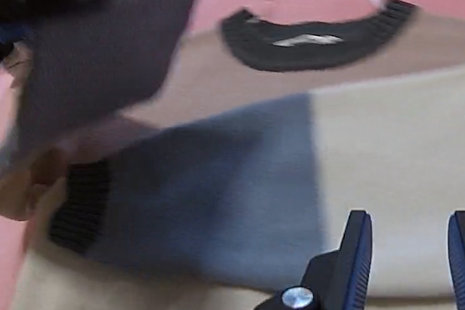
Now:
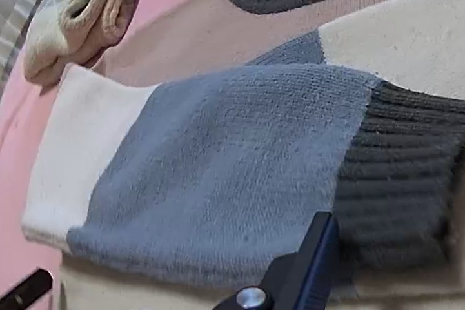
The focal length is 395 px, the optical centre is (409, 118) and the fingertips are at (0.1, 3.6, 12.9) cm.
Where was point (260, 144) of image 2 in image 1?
[262, 179]
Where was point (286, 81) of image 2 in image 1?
[287, 132]
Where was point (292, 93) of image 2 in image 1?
[292, 142]
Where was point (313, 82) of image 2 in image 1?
[309, 137]
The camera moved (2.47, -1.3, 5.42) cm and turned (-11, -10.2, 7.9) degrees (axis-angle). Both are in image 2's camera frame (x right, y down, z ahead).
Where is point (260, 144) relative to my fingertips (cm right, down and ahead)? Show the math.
Match in image 1: (262, 179)
Lens distortion: small
Without the rotation = (262, 179) rotated by (11, 10.2, -7.9) degrees = (343, 115)
Shift in x = 343 − 260 = 83 px
Pixels from centre = 343 − 409 = -66 px
Depth = (focal length × move right − pixels from centre × move ahead) ÷ shift = (395 × 2.47 − (-66) × 5.42) ÷ 83 = (975.65 − (-357.72)) ÷ 83 = 1333.37 ÷ 83 = 16.1 cm
Right of the camera ≈ -6.3 cm
Down from the camera ≈ 1.1 cm
Offset = (right, down, depth) − fingertips = (-6.3, 1.1, 16.1) − (0.1, 3.6, 12.9) = (-6.4, -2.5, 3.2) cm
Is that point where the fingertips would close? no
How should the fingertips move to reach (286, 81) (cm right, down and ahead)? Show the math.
Match in image 1: (287, 132)
Lens distortion: small
Without the rotation = (287, 132) rotated by (11, 10.2, -7.9) degrees = (358, 68)
Shift in x = 358 − 286 = 72 px
Pixels from centre = 358 − 409 = -51 px
Depth = (focal length × move right − pixels from centre × move ahead) ÷ shift = (395 × 2.47 − (-51) × 5.42) ÷ 72 = (975.65 − (-276.42)) ÷ 72 = 1252.07 ÷ 72 = 17.4 cm
Right of the camera ≈ -5.6 cm
Down from the camera ≈ -1.7 cm
Offset = (right, down, depth) − fingertips = (-5.6, -1.7, 17.4) − (0.1, 3.6, 12.9) = (-5.7, -5.3, 4.5) cm
Is that point where the fingertips would close? no
